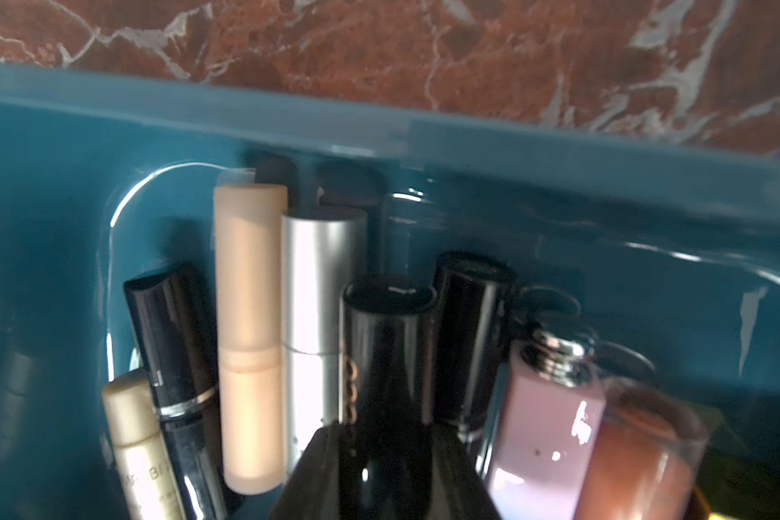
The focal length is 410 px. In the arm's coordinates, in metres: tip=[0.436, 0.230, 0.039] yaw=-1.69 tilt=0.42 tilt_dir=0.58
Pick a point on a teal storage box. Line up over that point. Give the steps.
Teal storage box: at (16, 186)
Where the gripper would land: (383, 444)
Gap right in the image ≈ -0.101 m
Gap up in the image ≈ 0.054 m
Image right, in the arm's axes = (cos(yaw), sin(yaw)) = (cos(-1.69), sin(-1.69)) = (-0.119, -0.993)
Image up, in the arm's axes = (-sin(yaw), cos(yaw)) = (0.993, -0.119)
Move = gap right × image right + gap up × image up = -0.101 × (-0.119, -0.993) + 0.054 × (0.993, -0.119) = (0.066, 0.094) m
Goal = tip + move = (0.436, 0.230) + (0.066, 0.094) = (0.502, 0.324) m
Distance to move = √(0.066² + 0.094²) = 0.115 m
Already lined up (within 0.02 m)? 0.115 ≥ 0.02, so no
